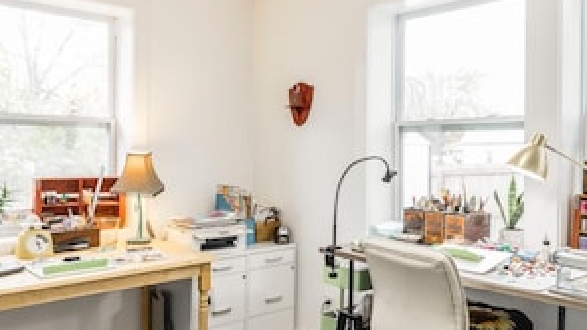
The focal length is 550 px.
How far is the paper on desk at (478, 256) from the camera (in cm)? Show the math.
Endpoints: (436, 248), (509, 258)
Real size ≈ 31.0 cm
Size in pixels = √((509 − 436)² + (258 − 248)²) = 74 px
Distance = focal length × real size / size in pixels = 550 × 31.0 / 74 = 230.4 cm
